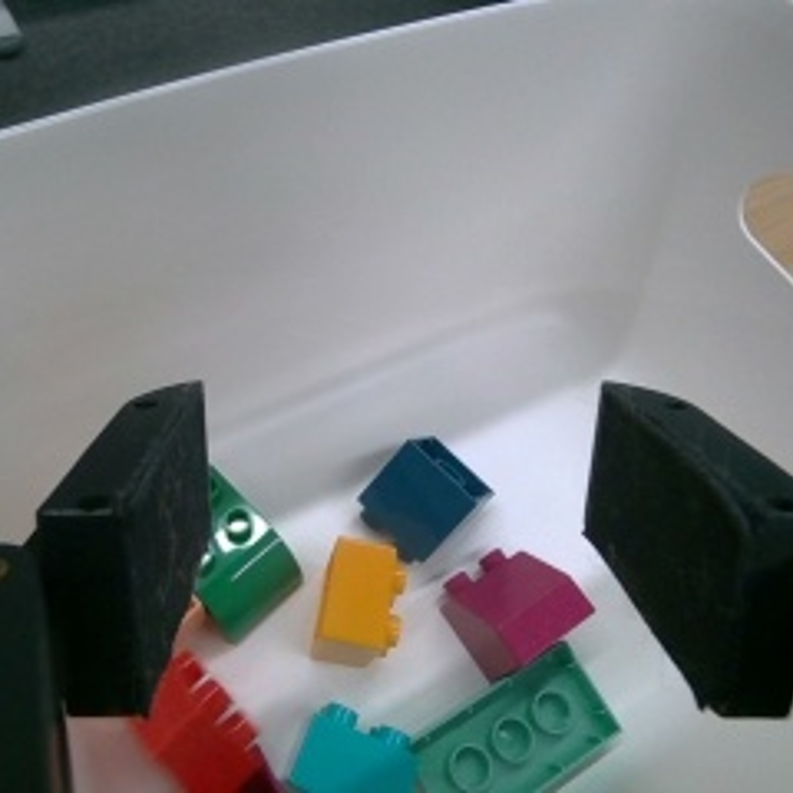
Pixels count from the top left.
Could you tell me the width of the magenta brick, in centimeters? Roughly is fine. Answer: 4 cm
